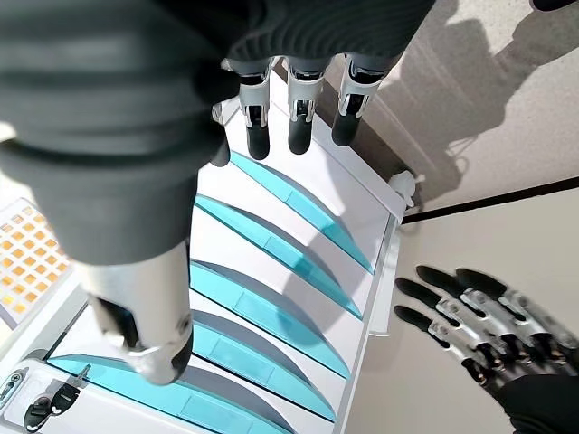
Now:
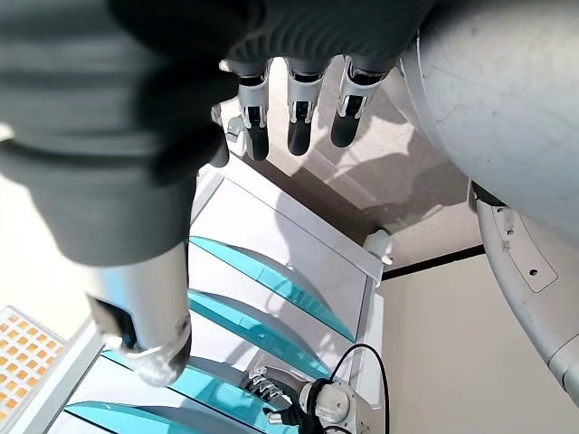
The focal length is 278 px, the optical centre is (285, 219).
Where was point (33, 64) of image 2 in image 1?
on the gripper
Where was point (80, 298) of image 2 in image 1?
hidden
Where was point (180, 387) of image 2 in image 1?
[209, 296]
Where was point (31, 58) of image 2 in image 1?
on the gripper
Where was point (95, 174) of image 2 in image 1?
on the gripper
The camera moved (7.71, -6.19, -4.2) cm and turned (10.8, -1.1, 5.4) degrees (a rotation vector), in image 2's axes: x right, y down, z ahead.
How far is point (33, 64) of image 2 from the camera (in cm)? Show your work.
Match in image 1: it moves with the camera, so can't triangulate
Depth by eye ≈ 3.8 cm
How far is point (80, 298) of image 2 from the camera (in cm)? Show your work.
Match in image 1: hidden, so can't triangulate
Depth by eye ≈ 57.5 cm
